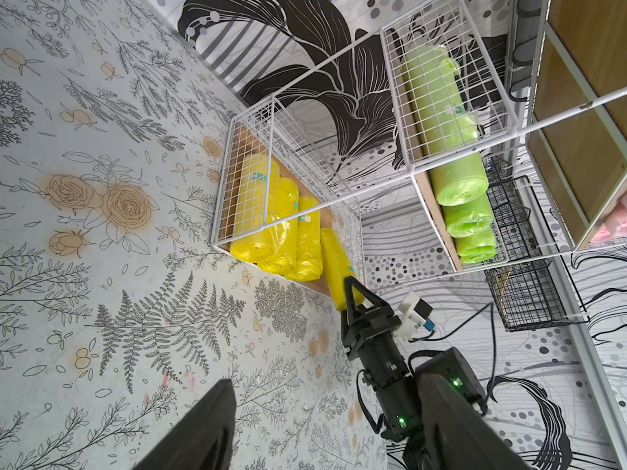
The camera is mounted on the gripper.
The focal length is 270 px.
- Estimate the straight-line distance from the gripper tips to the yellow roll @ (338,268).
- It's 360 millimeters.
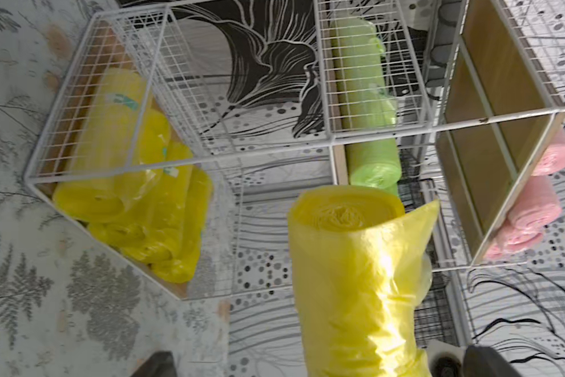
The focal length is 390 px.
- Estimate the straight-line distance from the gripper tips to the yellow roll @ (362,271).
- It's 46 millimeters.
